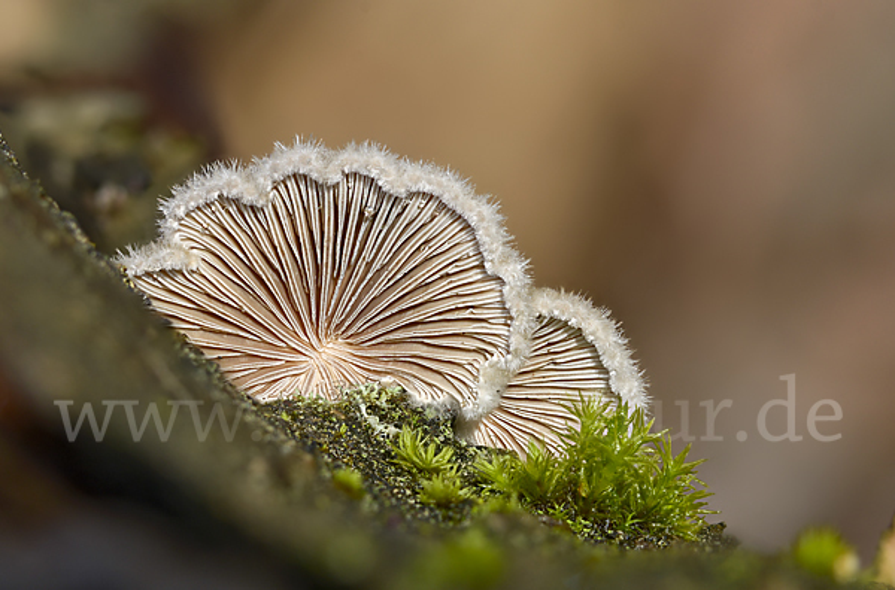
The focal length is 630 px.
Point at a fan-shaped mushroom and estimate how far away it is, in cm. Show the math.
Position in the image: (340, 277)
Endpoints: (123, 257), (522, 307)
Apparent span = sqrt((522 - 123)**2 + (307 - 257)**2) = 402 px
Physical span ~ 2.2 cm
Depth = focal length * physical span / apparent span = 630 * 2.2 / 402 = 3.4 cm
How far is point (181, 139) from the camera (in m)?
0.047
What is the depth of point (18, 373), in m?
0.017
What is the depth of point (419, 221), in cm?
3.3
